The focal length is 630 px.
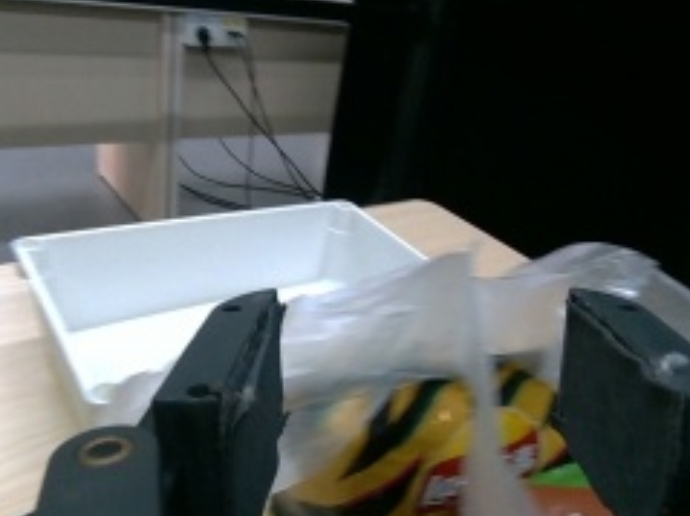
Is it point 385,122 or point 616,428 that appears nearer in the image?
point 616,428

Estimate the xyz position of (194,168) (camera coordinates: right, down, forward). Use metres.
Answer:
(-0.359, -0.213, 1.531)

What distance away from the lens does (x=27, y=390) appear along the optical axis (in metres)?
0.442

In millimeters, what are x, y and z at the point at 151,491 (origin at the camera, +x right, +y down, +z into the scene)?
(-19, 23, 61)

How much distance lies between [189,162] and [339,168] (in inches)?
18.34

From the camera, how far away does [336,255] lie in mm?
615

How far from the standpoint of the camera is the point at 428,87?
1.024 metres

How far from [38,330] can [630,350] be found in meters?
0.509

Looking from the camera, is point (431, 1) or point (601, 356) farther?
point (431, 1)

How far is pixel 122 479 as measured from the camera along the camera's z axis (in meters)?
0.062

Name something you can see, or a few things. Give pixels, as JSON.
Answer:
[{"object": "yellow-and-black snack packet", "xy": [411, 477]}]

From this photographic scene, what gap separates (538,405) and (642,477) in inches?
6.02

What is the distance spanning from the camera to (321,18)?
1273 mm

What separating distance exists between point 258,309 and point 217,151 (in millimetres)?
1466

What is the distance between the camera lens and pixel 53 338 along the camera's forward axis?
391mm

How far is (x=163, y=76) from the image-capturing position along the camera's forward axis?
4.031ft

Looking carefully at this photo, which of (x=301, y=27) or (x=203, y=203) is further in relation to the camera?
(x=203, y=203)

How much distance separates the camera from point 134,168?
1.561m
